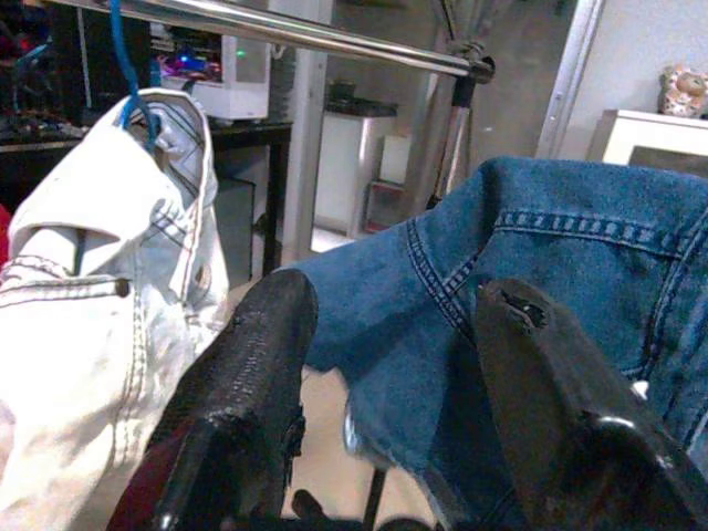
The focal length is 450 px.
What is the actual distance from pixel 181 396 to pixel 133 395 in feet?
0.658

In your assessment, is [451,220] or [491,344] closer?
[491,344]

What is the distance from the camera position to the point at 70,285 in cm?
22.3

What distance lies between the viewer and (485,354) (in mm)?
96

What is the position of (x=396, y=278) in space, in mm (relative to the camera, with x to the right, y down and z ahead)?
(23, 7, 273)

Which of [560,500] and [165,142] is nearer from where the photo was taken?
[560,500]

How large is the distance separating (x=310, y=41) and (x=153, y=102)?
0.466 ft

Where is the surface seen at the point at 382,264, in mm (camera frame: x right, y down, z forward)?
(15, -1, 279)

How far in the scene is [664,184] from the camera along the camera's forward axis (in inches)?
7.06

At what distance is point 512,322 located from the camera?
3.14 inches

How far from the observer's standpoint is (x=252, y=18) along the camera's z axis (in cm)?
34.9

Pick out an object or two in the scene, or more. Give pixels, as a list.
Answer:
- denim [552, 254]

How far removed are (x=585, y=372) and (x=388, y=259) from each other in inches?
8.42

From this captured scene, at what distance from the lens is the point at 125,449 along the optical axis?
23.6 centimetres

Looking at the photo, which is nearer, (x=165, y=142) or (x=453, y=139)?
(x=165, y=142)

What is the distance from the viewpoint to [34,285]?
21.8 cm

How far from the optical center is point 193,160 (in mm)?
375

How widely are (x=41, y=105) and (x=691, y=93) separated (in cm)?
167.9
